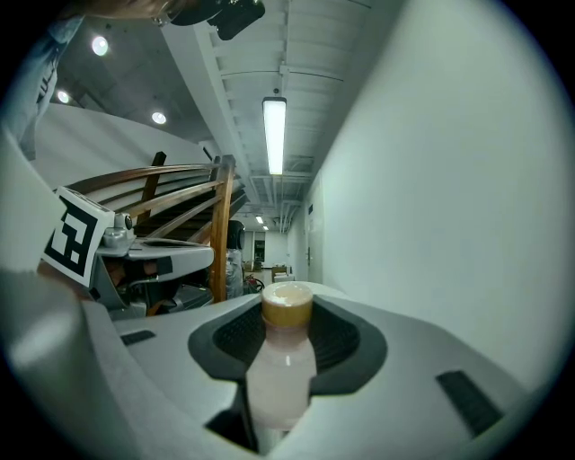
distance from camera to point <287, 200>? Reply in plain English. The estimated depth of point <287, 200> from the camera is 2.75 meters.
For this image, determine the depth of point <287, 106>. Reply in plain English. Measured from the camera, point <287, 106> is 1.00 meters away.
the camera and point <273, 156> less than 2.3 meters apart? Yes.
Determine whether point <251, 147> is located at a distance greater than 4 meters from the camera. No.
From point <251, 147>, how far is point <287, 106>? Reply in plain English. Measured point to point, point <251, 147> and point <287, 106> are 0.73 meters apart.
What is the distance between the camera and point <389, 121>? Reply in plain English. Point <389, 121> appears at a camera distance of 0.43 meters.
